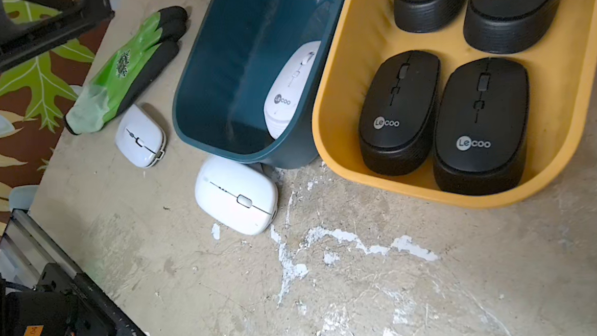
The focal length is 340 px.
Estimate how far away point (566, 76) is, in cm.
23.2
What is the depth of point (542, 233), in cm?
22.1
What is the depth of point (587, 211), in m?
0.212
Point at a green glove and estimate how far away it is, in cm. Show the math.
Pixel: (108, 94)
Edge pixels: (71, 132), (186, 11)
Size in pixels = √((186 - 71)² + (132 - 11)²) = 167 px
Physical size ≈ 24.9 cm
Distance from the camera = focal length × physical size / size in pixels = 340 × 24.9 / 167 = 50.7 cm
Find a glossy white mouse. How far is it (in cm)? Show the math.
Pixel: (282, 103)
Edge pixels: (268, 131), (308, 42)
Size in pixels = √((308 - 268)² + (131 - 42)²) = 98 px
Physical size ≈ 9.0 cm
Distance from the camera = focal length × physical size / size in pixels = 340 × 9.0 / 98 = 31.2 cm
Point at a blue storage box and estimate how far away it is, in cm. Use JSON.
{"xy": [275, 7], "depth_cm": 39.8}
